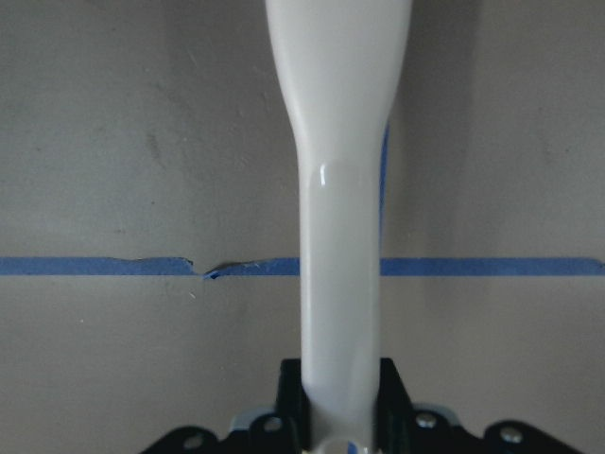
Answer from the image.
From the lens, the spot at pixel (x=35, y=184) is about 19.3 centimeters away.
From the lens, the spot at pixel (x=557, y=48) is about 16.3 centimeters away.
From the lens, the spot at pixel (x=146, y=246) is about 20.5 centimeters away.
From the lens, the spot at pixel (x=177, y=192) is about 19.3 centimeters away.
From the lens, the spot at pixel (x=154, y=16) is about 16.2 centimeters away.
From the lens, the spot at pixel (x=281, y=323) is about 22.3 centimeters away.
